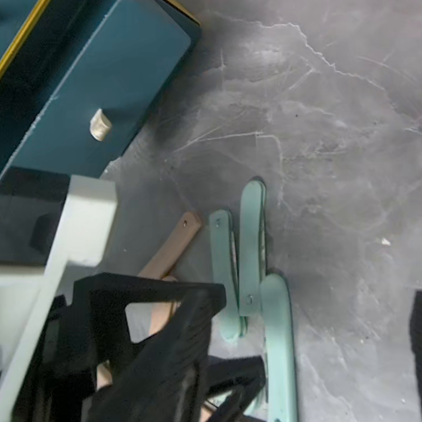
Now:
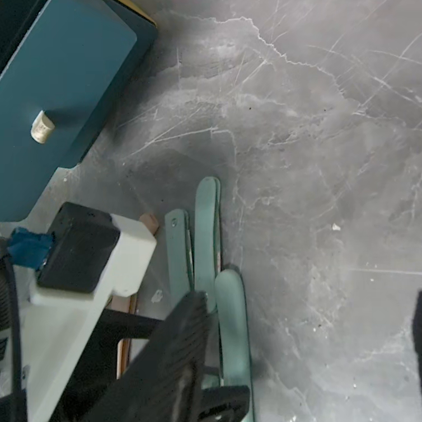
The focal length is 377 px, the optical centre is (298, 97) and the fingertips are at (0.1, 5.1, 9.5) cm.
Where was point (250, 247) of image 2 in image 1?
[296, 254]
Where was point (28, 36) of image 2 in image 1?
[94, 37]
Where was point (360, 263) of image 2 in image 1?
[410, 280]
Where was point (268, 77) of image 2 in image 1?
[315, 86]
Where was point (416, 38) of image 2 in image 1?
out of view
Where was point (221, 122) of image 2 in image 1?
[267, 127]
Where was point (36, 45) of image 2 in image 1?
[100, 46]
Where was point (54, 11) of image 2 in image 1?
[119, 14]
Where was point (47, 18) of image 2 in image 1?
[112, 21]
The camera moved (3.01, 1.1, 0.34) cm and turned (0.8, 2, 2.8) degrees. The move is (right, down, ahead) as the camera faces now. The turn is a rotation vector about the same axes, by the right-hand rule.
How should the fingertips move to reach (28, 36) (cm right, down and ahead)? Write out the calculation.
Match in image 1: (94, 37)
Lens distortion: small
Without the rotation = (94, 37) rotated by (-0.8, -2, -2.8) degrees = (74, 52)
Shift in x = 74 - 28 = 46 px
Pixels from centre = 74 - 298 = -224 px
Depth = (focal length × move right - pixels from centre × move ahead) / shift = (377 × 3.01 - (-224) × 0.34) / 46 = (1134.77 - (-76.16)) / 46 = 1210.93 / 46 = 26.3 cm
Right of the camera ≈ -18.9 cm
Down from the camera ≈ -4.0 cm
From the fingertips = (right, down, depth) - fingertips = (-18.9, -4.0, 26.3) - (0.1, 5.1, 9.5) = (-19.0, -9.1, 16.8) cm
Would closing now pinch that exact spot? no
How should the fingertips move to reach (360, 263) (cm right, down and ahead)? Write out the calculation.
Match in image 1: (410, 280)
Lens distortion: small
Without the rotation = (410, 280) rotated by (-0.8, -2, -2.8) degrees = (405, 279)
Shift in x = 405 - 360 = 45 px
Pixels from centre = 405 - 298 = 107 px
Depth = (focal length × move right - pixels from centre × move ahead) / shift = (377 × 3.01 - 107 × 0.34) / 45 = (1134.77 - 36.38) / 45 = 1098.39 / 45 = 24.4 cm
Right of the camera ≈ 4.0 cm
Down from the camera ≈ 10.1 cm
From the fingertips = (right, down, depth) - fingertips = (4.0, 10.1, 24.4) - (0.1, 5.1, 9.5) = (3.9, 5.0, 14.9) cm
Would closing now pinch that exact spot? no
